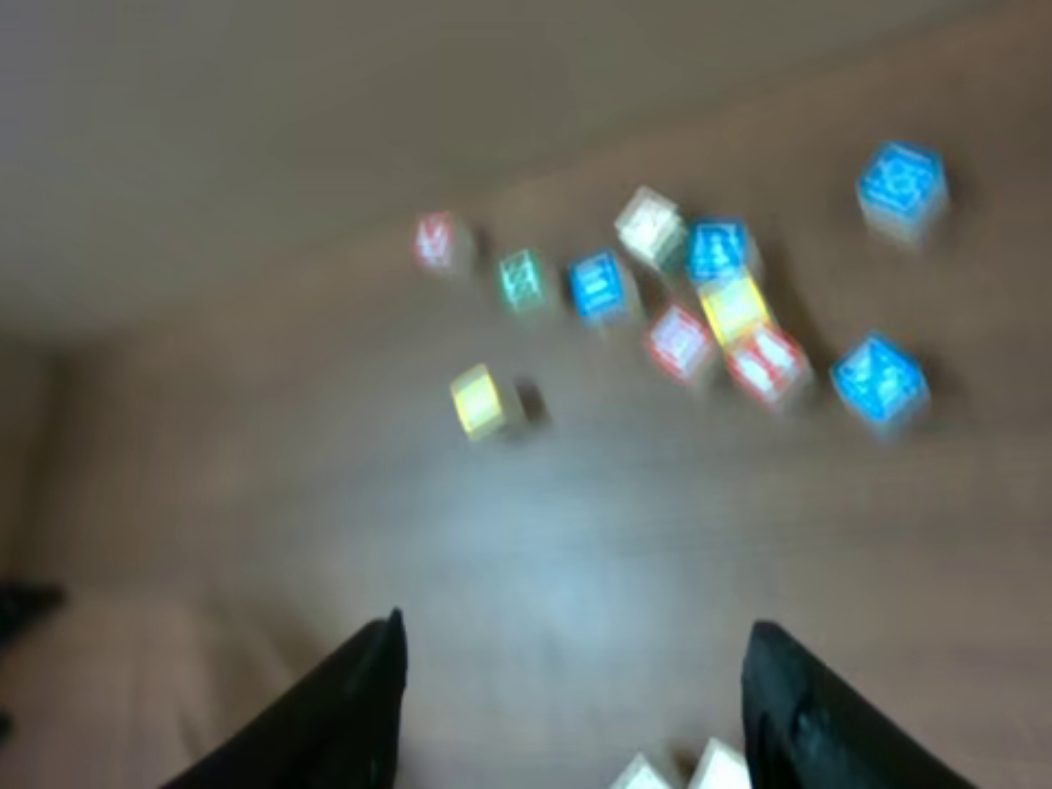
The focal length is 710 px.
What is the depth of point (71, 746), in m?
0.608
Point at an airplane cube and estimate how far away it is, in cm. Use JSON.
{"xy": [652, 229], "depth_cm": 41.0}
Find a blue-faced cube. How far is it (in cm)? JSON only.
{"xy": [904, 198], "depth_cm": 34.5}
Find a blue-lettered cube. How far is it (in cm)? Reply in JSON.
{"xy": [724, 255], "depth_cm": 38.4}
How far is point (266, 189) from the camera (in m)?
0.540
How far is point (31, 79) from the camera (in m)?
0.439
